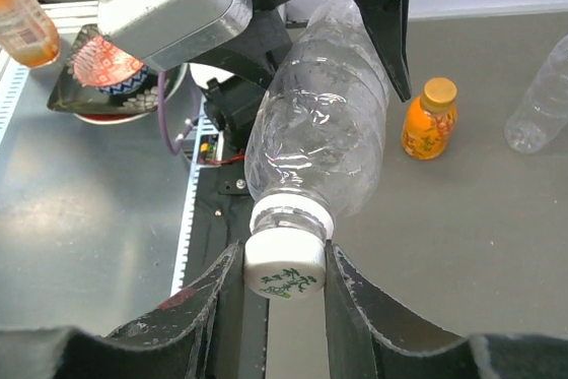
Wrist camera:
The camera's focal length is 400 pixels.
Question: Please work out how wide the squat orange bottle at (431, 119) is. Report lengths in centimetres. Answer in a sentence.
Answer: I'd estimate 6 cm.

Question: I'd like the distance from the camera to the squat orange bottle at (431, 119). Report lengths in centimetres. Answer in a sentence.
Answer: That's 49 cm.

